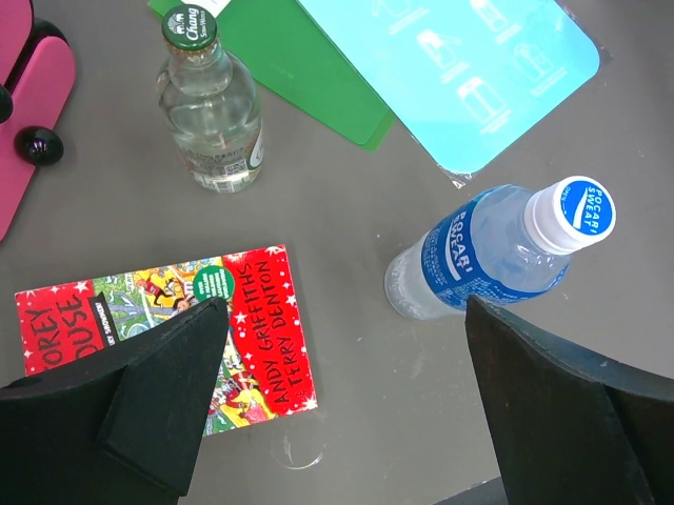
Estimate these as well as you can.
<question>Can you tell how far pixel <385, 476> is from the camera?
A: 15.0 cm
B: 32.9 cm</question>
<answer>B</answer>
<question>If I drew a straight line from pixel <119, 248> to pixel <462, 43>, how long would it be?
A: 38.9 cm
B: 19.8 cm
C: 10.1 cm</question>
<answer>A</answer>
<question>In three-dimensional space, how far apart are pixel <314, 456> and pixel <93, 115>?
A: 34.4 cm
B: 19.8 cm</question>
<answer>A</answer>
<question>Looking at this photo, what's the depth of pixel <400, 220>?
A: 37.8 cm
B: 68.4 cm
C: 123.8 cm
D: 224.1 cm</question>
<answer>A</answer>
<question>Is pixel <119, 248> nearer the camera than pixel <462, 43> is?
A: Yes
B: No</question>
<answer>A</answer>
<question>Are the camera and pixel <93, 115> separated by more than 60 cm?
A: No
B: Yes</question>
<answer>A</answer>
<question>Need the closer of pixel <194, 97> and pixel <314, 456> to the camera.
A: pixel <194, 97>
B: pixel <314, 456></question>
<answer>A</answer>
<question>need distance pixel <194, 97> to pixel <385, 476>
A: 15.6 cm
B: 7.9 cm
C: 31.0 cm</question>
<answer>C</answer>
